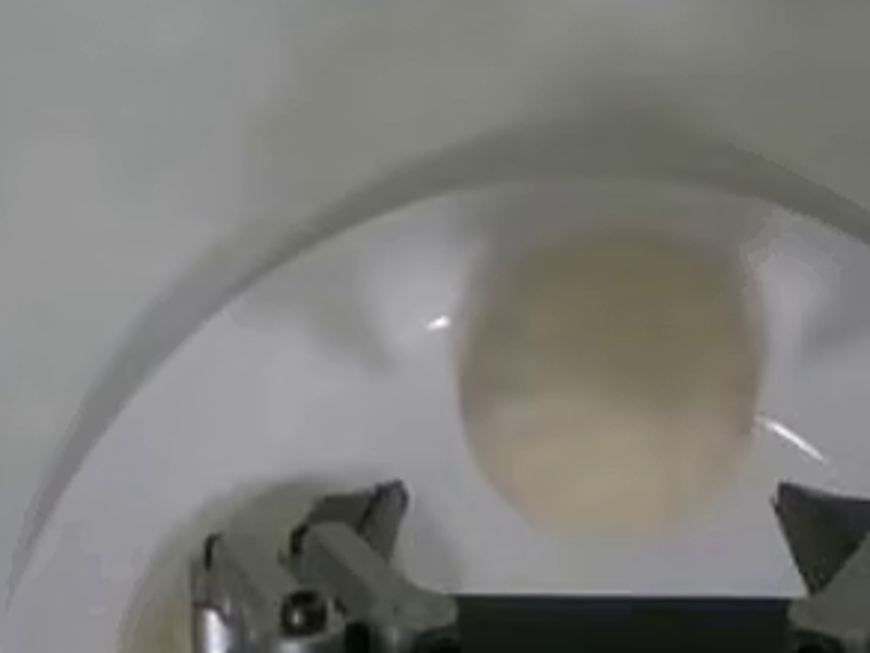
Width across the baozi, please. ~8cm
